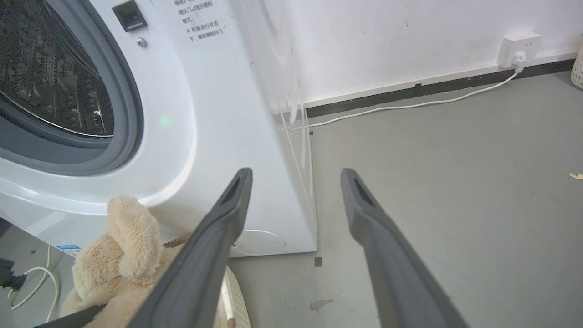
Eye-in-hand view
What depth would a depth sensor at the camera report for the spot at pixel (252, 289)?
A. 46 centimeters B. 12 centimeters C. 23 centimeters
Answer: A
Determine the distance from the spot at pixel (123, 146) to the spot at pixel (459, 13).
A. 49 centimeters B. 86 centimeters C. 151 centimeters
Answer: B
depth of the spot at pixel (459, 13)
A. 29 centimeters B. 60 centimeters
Answer: B
Depth to the spot at pixel (437, 36), please.
A. 125 centimeters B. 466 centimeters C. 241 centimeters D. 64 centimeters
Answer: D
In this image, which is closer: the spot at pixel (204, 268) or the spot at pixel (238, 92)?
A. the spot at pixel (238, 92) B. the spot at pixel (204, 268)
Answer: B
Using depth, how far is the spot at pixel (437, 36) from the spot at pixel (238, 92)?
A. 578 centimeters B. 72 centimeters C. 288 centimeters D. 144 centimeters
Answer: B
